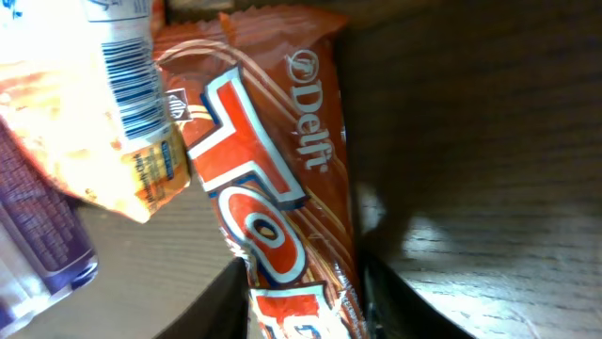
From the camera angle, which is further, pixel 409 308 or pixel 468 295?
pixel 468 295

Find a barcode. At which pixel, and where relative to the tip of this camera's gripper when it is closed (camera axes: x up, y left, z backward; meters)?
[133, 89], offset (0.056, 0.044, 0.013)

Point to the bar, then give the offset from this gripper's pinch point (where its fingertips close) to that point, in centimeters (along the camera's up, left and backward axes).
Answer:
(283, 179), offset (3.2, 0.3, 2.2)

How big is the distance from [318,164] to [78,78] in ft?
0.208

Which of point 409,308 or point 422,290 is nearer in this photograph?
point 409,308

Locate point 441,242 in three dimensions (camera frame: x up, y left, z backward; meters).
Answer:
(-0.020, -0.038, -0.081)

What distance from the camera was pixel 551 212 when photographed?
0.066 m

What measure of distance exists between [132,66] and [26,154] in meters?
0.054

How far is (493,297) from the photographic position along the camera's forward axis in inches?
3.21

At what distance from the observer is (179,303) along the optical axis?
0.159 m

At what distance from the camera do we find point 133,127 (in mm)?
86

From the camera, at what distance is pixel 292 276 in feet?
0.264

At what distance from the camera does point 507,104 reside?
0.062 m

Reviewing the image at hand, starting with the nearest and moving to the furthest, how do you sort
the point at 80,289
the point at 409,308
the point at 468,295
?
1. the point at 409,308
2. the point at 468,295
3. the point at 80,289

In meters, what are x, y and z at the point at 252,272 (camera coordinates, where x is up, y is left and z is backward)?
(-0.029, 0.013, -0.084)

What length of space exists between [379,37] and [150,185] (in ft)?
0.263

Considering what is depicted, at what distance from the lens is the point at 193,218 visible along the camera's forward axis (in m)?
0.123

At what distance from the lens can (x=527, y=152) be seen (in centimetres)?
6.4

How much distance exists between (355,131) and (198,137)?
4.0 centimetres
